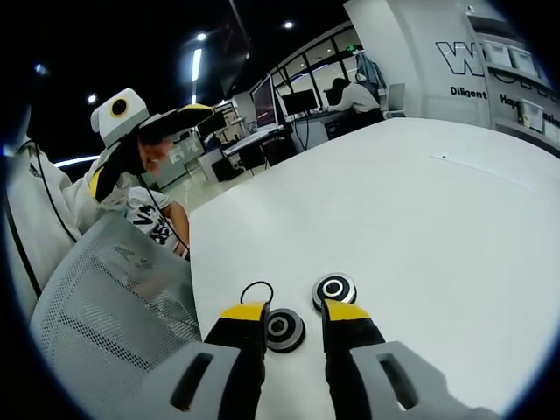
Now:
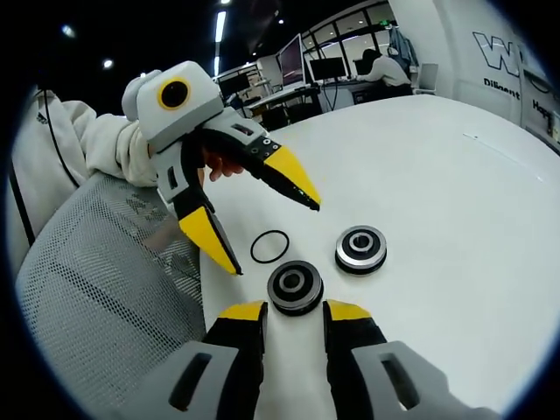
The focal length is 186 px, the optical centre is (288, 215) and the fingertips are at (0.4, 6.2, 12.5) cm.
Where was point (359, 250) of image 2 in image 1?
[331, 295]
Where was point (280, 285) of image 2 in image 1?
[269, 330]
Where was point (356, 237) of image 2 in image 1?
[328, 284]
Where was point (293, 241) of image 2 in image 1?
[276, 290]
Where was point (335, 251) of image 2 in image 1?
[312, 298]
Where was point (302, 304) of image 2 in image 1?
[288, 344]
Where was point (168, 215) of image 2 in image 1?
[155, 264]
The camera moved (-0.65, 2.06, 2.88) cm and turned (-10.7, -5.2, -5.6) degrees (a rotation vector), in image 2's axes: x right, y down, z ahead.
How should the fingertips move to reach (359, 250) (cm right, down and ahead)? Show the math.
Match in image 1: (331, 295)
Lens distortion: too large to triangulate
Depth ≈ 13.1 cm
Right of the camera ≈ 5.3 cm
Down from the camera ≈ 2.7 cm
Offset = (right, down, depth) − fingertips = (5.3, 2.7, 13.1) − (0.4, 6.2, 12.5) = (4.9, -3.5, 0.6) cm
Between the fingers? no
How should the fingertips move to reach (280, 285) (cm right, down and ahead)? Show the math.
Match in image 1: (269, 330)
Lens distortion: too large to triangulate
Depth ≈ 13.1 cm
Right of the camera ≈ -0.6 cm
Down from the camera ≈ 5.2 cm
Offset = (right, down, depth) − fingertips = (-0.6, 5.2, 13.1) − (0.4, 6.2, 12.5) = (-1.0, -1.0, 0.6) cm
Between the fingers? maybe
